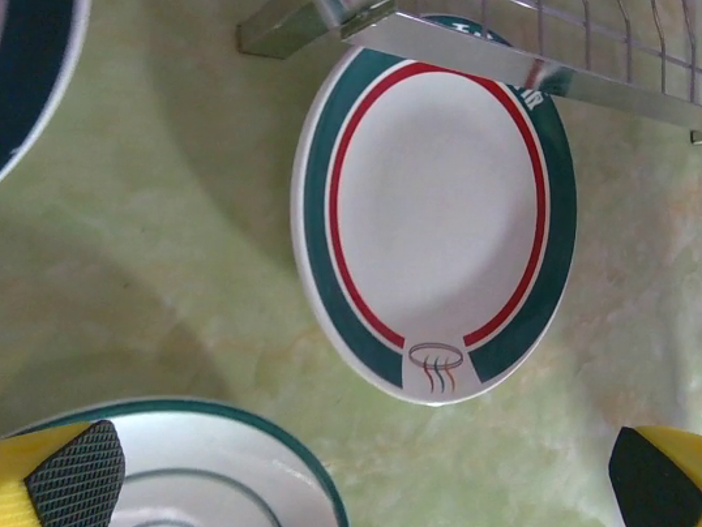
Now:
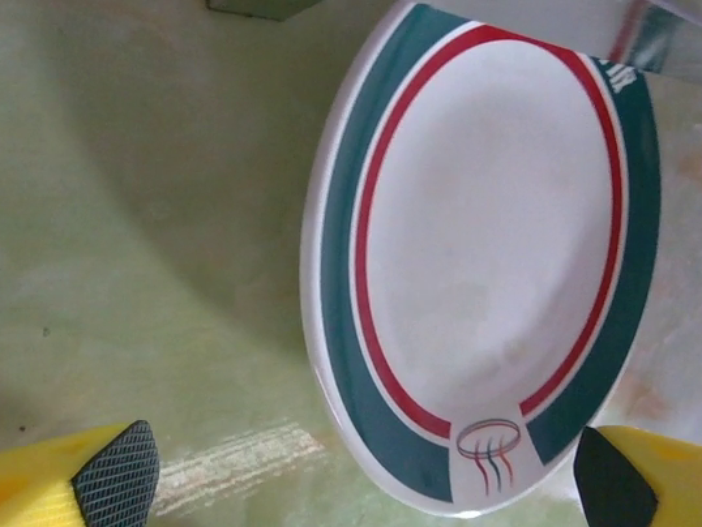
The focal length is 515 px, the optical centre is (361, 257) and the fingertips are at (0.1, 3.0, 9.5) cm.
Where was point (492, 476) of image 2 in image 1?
[437, 382]
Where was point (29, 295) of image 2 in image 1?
[135, 207]
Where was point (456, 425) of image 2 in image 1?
[408, 341]
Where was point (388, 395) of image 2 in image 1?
[355, 306]
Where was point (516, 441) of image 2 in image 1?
[459, 362]
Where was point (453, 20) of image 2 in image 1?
[394, 58]
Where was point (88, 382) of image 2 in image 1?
[162, 265]
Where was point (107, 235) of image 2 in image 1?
[178, 177]
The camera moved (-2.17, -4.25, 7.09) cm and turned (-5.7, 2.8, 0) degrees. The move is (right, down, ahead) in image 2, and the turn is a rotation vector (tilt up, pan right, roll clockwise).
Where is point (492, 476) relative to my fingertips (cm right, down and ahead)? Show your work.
In image 1: (437, 382)
Lens distortion: small
With the camera's turn undone = (437, 382) rotated by (5.7, -2.8, 0) degrees = (410, 328)
Disparity in y = 328 - 476 = -148 px
Pixels from centre = 328 - 257 = 71 px
Depth = (focal length * move down - pixels from centre * move ahead) / disparity = (515 * (-4.25) - 71 * 7.09) / (-148) = (-2188.75 - 503.39) / (-148) = -2692.14 / (-148) = 18.2 cm
Right of the camera = (x - centre x) * depth / focal length = (492 - 361) * 18.2 / 515 = 4.6 cm
Down from the camera = (y - centre y) * depth / focal length = (476 - 257) * 18.2 / 515 = 7.7 cm
Offset = (right, down, depth) - fingertips = (4.6, 7.7, 18.2) - (0.1, 3.0, 9.5) = (4.5, 4.7, 8.7) cm
Is that point where the fingertips would close? no
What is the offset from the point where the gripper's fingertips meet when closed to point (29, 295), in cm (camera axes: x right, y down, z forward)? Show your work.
In image 1: (135, 207)
Lens distortion: small
With the camera's turn undone = (135, 207) rotated by (5.7, -2.8, 0) degrees = (101, 153)
Disparity in y = 153 - 295 = -142 px
Pixels from centre = 153 - 257 = -104 px
Depth = (focal length * move down - pixels from centre * move ahead) / disparity = (515 * (-4.25) - (-104) * 7.09) / (-142) = (-2188.75 - (-737.36)) / (-142) = -1451.39 / (-142) = 10.2 cm
Right of the camera = (x - centre x) * depth / focal length = (29 - 361) * 10.2 / 515 = -6.6 cm
Down from the camera = (y - centre y) * depth / focal length = (295 - 257) * 10.2 / 515 = 0.8 cm
Offset = (right, down, depth) - fingertips = (-6.6, 0.8, 10.2) - (0.1, 3.0, 9.5) = (-6.7, -2.2, 0.7) cm
Is that point where the fingertips would close? no
